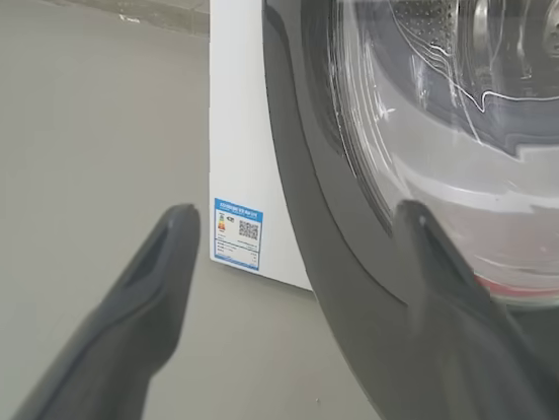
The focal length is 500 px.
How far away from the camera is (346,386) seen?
634mm

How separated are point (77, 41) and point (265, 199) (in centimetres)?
100.0

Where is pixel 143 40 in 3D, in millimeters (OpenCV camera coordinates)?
(-385, -482, 1382)

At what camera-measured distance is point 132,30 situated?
1432mm

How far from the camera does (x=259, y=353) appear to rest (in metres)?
0.66

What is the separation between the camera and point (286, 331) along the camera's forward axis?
0.69 m

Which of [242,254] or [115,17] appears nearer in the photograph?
[242,254]

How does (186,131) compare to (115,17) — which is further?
(115,17)

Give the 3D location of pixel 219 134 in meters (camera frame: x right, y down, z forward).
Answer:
(-0.072, -0.092, 0.601)

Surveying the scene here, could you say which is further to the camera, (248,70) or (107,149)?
(107,149)

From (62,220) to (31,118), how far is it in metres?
0.35

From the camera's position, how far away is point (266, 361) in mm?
655

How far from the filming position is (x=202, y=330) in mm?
684

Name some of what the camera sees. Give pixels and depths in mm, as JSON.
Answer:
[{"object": "blue label", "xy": [239, 232], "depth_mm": 691}]

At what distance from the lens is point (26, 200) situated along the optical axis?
0.85 meters

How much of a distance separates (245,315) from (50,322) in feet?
0.85

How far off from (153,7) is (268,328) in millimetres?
1020

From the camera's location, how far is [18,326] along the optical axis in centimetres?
66.3
